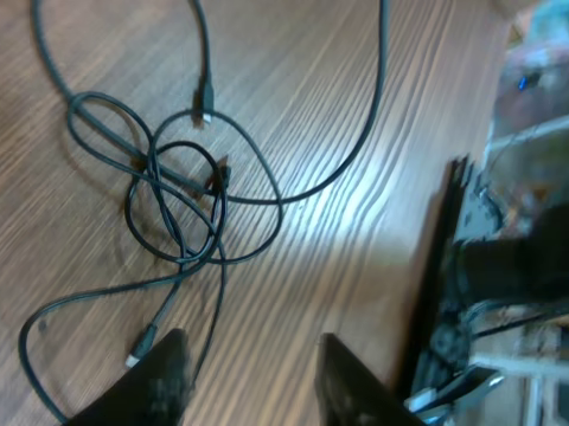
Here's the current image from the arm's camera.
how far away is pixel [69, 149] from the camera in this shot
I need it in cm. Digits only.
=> 22.2
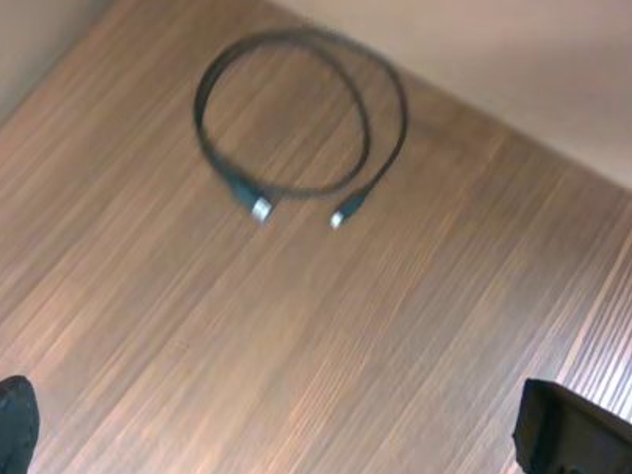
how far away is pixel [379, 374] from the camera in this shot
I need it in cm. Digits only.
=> 38.7
